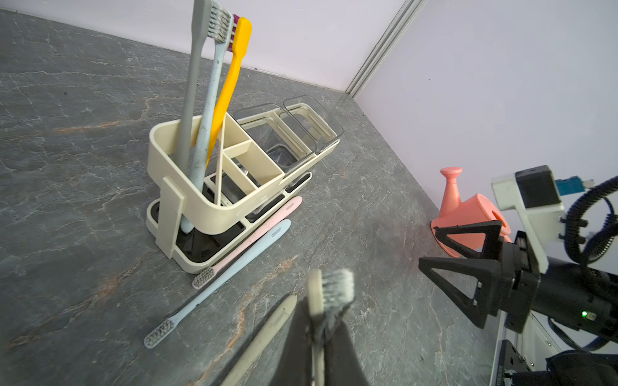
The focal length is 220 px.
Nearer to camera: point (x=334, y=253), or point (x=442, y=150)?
point (x=334, y=253)
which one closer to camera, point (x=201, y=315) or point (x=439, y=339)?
point (x=201, y=315)
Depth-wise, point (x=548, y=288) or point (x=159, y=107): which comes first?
point (x=548, y=288)
